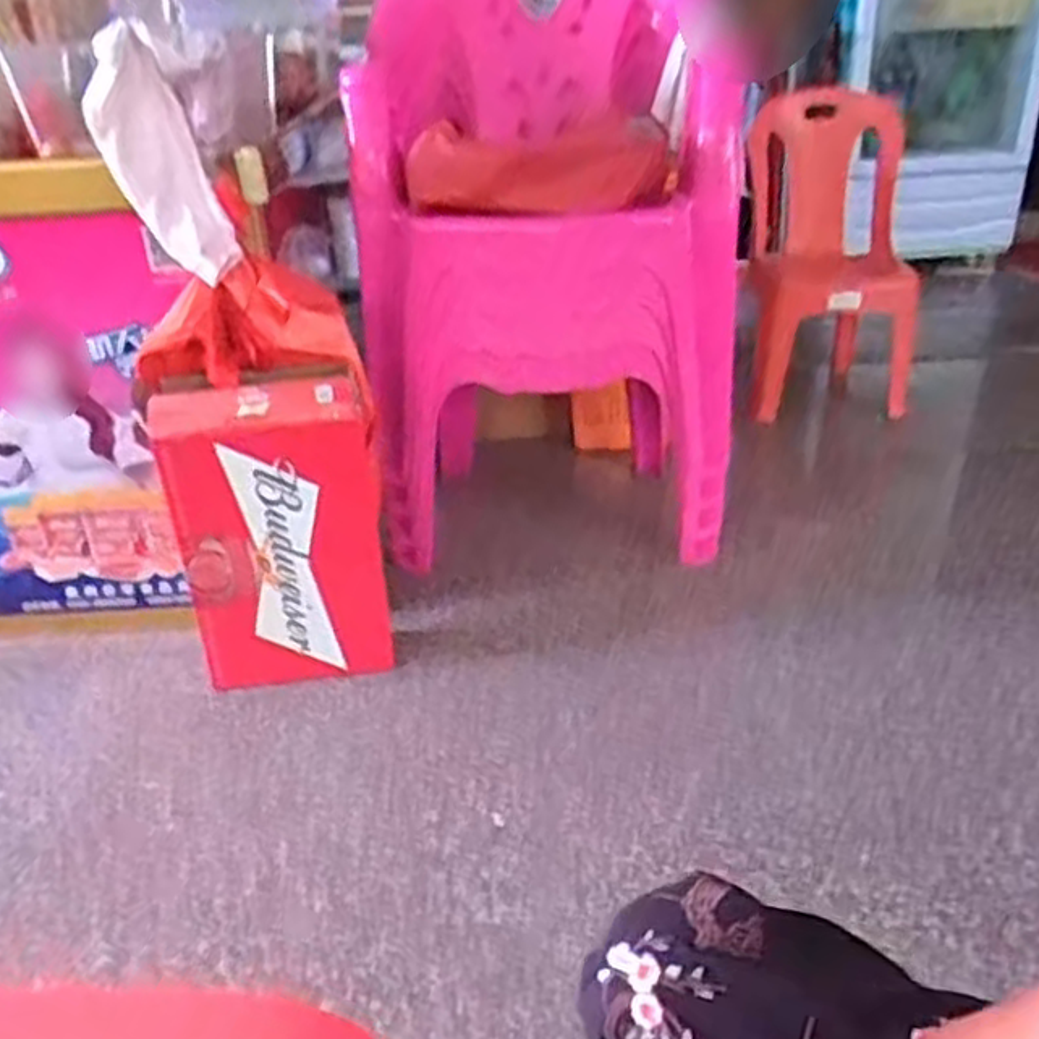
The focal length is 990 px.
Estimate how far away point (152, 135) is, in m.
1.200
